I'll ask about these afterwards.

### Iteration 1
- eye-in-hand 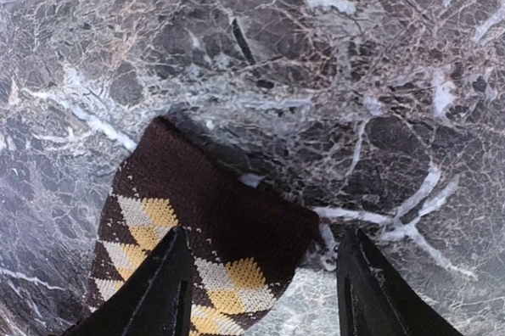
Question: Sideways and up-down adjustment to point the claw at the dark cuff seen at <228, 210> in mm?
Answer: 13 millimetres left; 24 millimetres up.


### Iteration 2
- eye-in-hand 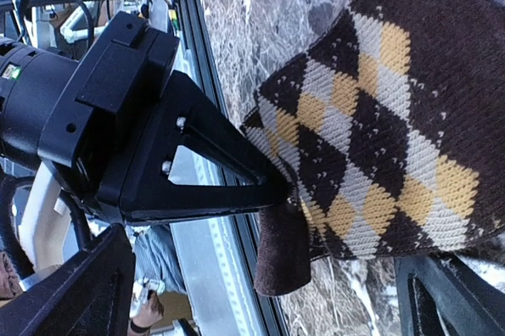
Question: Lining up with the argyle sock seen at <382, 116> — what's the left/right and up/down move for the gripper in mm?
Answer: 41 millimetres right; 53 millimetres up.

